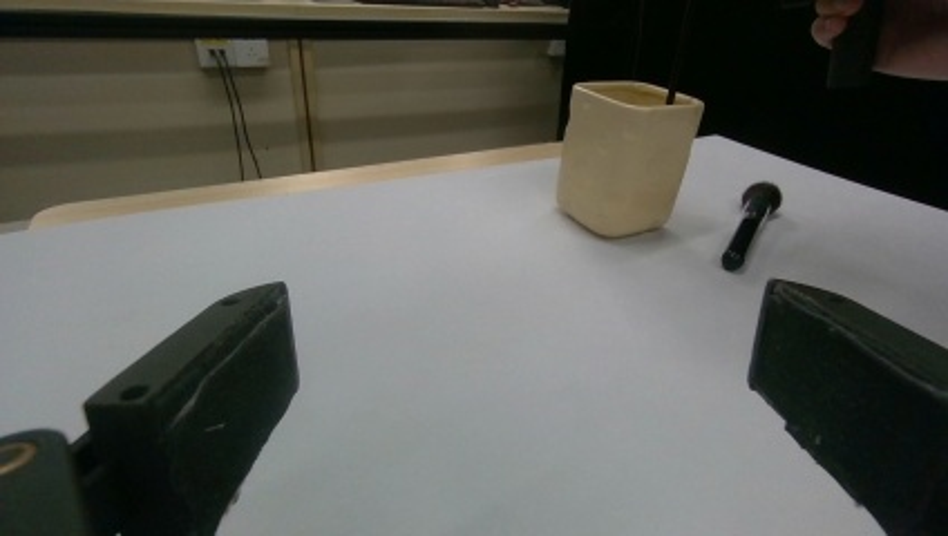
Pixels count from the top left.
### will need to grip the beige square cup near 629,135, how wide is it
Around 3.7in.

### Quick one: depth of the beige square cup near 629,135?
Around 13.6in.

